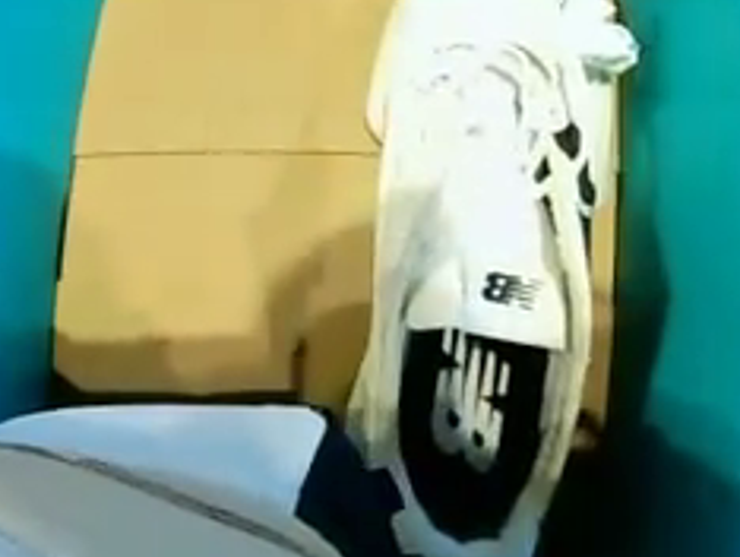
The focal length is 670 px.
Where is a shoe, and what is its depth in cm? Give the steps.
Location: (507, 49)
Opposite edges: (376, 236), (586, 268)
Size in pixels = sqrt((586 - 376)**2 + (268 - 236)**2) = 212 px
Physical size ~ 7.1 cm
Depth = focal length * physical size / size in pixels = 670 * 7.1 / 212 = 22.4 cm
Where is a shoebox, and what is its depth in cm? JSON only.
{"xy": [128, 200], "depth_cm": 30.8}
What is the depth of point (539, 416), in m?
0.27
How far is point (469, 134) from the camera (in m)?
0.22
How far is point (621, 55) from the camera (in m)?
0.24
